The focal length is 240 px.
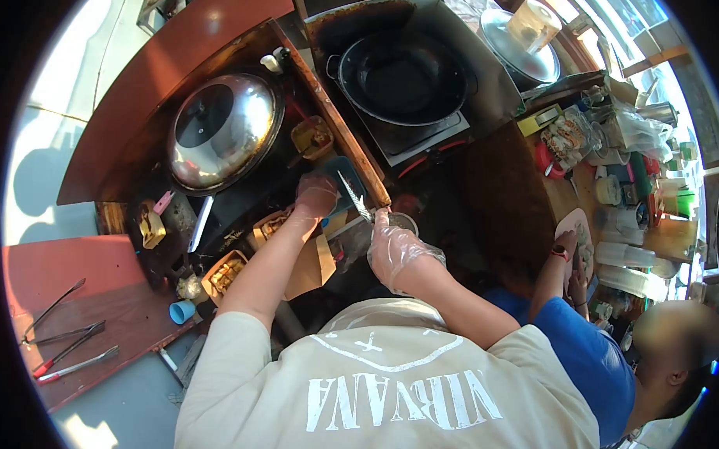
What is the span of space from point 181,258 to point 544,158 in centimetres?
111.4

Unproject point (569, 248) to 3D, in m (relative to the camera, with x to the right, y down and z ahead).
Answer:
(0.644, 0.064, 0.523)

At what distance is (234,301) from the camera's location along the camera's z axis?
1.086 feet

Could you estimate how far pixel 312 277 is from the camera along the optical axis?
55.1 cm

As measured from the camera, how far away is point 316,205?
1.601ft

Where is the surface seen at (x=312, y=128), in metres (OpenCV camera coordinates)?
(-0.128, -0.258, 0.604)

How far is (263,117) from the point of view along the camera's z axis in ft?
1.459

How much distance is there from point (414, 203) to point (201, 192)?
2.338 feet

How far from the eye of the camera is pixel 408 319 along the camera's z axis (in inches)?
14.48

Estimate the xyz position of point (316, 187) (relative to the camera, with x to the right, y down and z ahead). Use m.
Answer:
(-0.091, -0.077, 0.498)

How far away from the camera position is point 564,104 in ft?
1.612

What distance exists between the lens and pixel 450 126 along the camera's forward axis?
0.613 m

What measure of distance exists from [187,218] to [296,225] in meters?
0.355

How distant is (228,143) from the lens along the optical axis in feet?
1.466

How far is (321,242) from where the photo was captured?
60.1 cm

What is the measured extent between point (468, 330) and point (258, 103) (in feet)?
1.925
